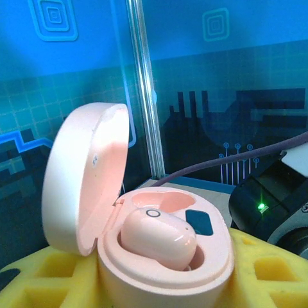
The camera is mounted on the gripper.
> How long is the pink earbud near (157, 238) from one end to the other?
About 2.2 cm
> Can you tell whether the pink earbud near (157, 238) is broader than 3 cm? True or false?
False
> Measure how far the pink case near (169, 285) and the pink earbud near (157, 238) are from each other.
About 1.2 cm
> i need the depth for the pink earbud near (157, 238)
About 6.8 cm
